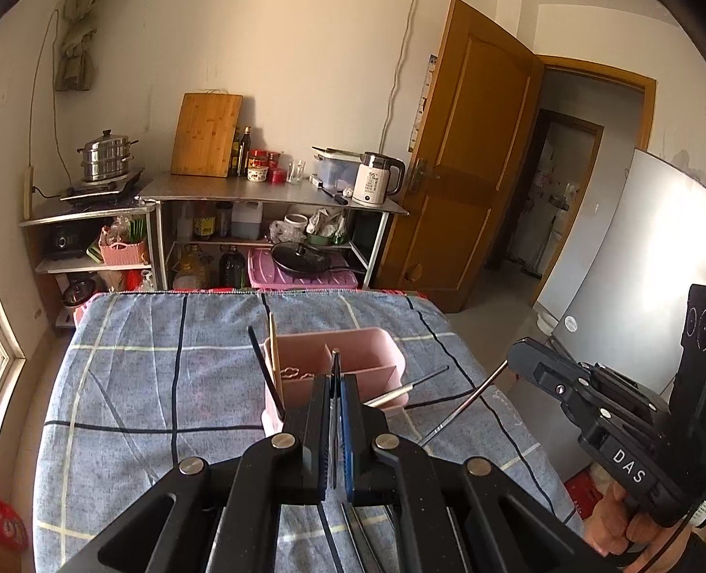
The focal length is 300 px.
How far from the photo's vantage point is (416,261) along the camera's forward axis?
5.615 feet

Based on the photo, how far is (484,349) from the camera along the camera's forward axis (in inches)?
73.32

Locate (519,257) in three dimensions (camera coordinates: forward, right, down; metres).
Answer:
(3.387, 2.148, -0.407)

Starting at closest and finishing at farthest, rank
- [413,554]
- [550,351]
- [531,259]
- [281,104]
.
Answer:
[413,554] → [550,351] → [281,104] → [531,259]

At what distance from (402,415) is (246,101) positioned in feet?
5.015

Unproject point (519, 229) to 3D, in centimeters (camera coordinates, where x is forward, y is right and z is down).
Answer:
(313.2, 201.6, -71.6)

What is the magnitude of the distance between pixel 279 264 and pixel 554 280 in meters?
2.536

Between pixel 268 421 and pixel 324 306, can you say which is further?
pixel 324 306

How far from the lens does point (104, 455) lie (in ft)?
0.720

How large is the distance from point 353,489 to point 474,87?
5.552ft

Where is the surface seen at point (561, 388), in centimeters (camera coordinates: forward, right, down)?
(12.1, 11.1, 5.1)

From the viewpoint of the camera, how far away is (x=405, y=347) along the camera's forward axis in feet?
1.819

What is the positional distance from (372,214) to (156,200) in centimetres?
106.0

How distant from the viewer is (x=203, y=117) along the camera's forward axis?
1.147 metres

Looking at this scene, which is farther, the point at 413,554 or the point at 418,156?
the point at 418,156

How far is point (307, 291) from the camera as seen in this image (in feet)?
2.067

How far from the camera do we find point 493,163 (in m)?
1.498

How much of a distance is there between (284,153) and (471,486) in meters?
1.633

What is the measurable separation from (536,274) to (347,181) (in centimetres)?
334.7

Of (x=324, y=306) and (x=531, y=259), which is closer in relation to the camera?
(x=324, y=306)

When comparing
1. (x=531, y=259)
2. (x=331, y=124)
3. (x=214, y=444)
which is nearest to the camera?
(x=214, y=444)

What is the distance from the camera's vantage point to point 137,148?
3.641 ft

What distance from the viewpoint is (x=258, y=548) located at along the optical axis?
1.56 inches
